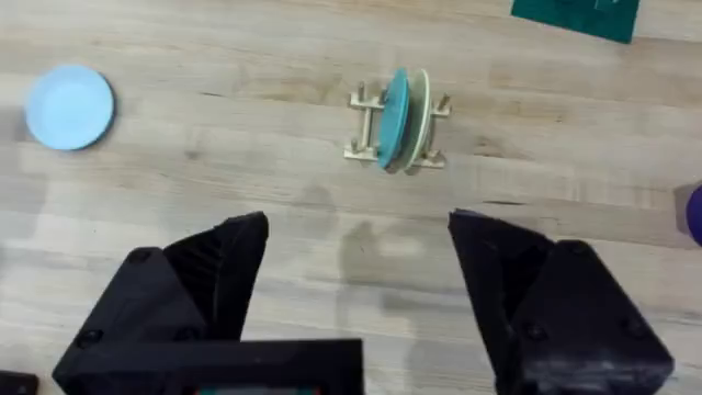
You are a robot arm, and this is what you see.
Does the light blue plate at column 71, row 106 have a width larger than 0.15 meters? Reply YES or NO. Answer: NO
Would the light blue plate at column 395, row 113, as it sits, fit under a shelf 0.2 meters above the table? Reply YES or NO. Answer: YES
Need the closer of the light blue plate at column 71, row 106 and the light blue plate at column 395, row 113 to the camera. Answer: The light blue plate at column 395, row 113
